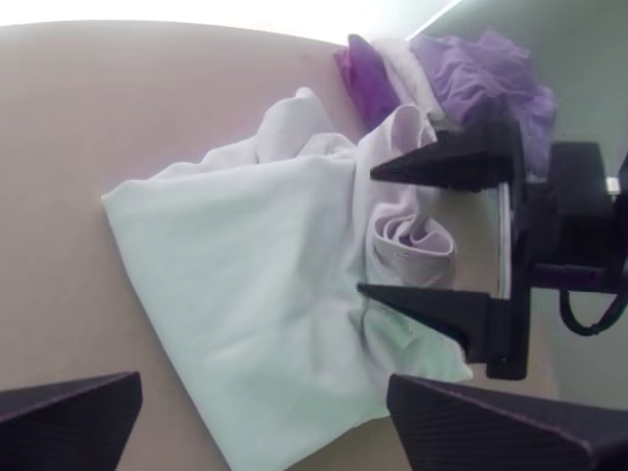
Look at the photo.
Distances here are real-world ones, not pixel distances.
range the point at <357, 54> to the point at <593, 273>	428 mm.
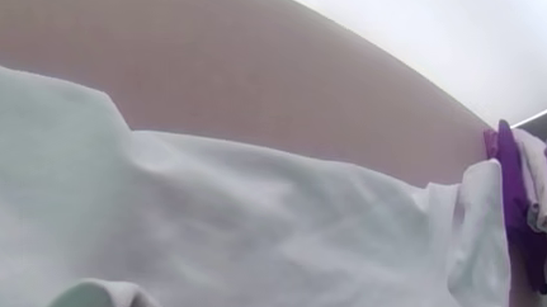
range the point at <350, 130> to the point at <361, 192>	68 mm.
